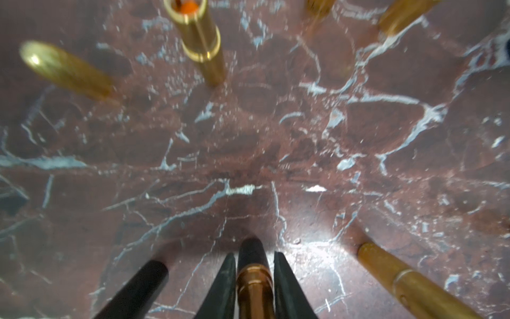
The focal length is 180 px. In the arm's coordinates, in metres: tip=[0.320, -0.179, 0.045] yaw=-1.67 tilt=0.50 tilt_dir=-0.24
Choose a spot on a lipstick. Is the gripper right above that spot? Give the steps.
Lipstick: pixel (255, 279)
Spot straight below the gripper: (254, 259)
Offset right in the picture: about -0.001 m
Offset up in the picture: about -0.004 m
Picture right, in the arm's axes = (cos(yaw), sin(yaw)) = (cos(-1.67), sin(-1.67)) = (-0.099, -0.995)
Picture up, in the arm's axes = (-sin(yaw), cos(yaw)) = (0.995, -0.099)
Move = offset right * picture right + offset up * picture up = -0.001 * (-0.099, -0.995) + (-0.004) * (0.995, -0.099) = (-0.004, 0.001) m
Target = tip + move = (0.320, -0.179) + (-0.004, 0.001) = (0.316, -0.178) m
Length of the move = sqrt((-0.004)^2 + 0.001^2) = 0.004 m
Lined up (within 0.02 m)? 0.004 < 0.02, so yes
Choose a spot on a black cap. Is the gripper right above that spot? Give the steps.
Black cap: pixel (138, 287)
Spot straight below the gripper: (254, 259)
Offset right in the picture: about -0.067 m
Offset up in the picture: about -0.018 m
Picture right, in the arm's axes = (cos(yaw), sin(yaw)) = (cos(-1.67), sin(-1.67)) = (-0.099, -0.995)
Picture up, in the arm's axes = (-sin(yaw), cos(yaw)) = (0.995, -0.099)
Move = offset right * picture right + offset up * picture up = -0.067 * (-0.099, -0.995) + (-0.018) * (0.995, -0.099) = (-0.011, 0.068) m
Target = tip + move = (0.320, -0.179) + (-0.011, 0.068) = (0.309, -0.111) m
Length of the move = sqrt((-0.011)^2 + 0.068^2) = 0.069 m
Lined up (within 0.02 m)? 0.069 >= 0.02, so no
